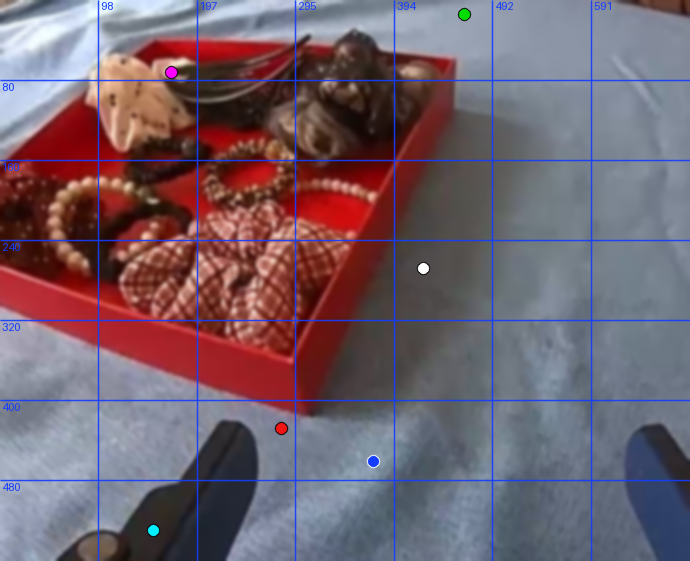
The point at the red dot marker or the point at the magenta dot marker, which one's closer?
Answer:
the point at the red dot marker
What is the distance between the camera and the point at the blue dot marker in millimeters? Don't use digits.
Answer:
one hundred ninety-five millimetres
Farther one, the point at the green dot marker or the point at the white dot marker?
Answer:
the point at the green dot marker
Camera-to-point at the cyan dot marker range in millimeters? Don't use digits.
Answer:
seventy-nine millimetres
